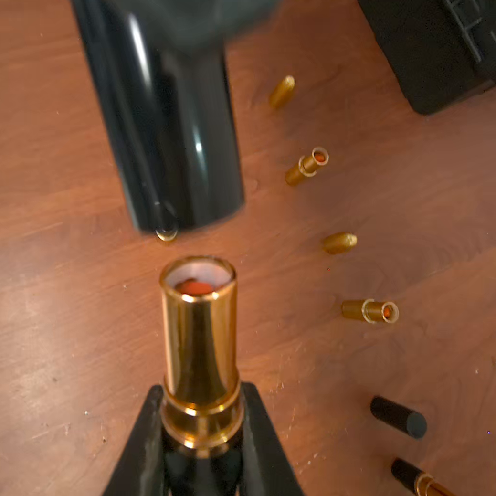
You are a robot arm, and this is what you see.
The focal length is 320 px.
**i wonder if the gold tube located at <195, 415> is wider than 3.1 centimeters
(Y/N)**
N.

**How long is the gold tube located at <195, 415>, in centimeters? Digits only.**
4.1

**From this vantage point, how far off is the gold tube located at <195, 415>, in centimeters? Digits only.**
7.0

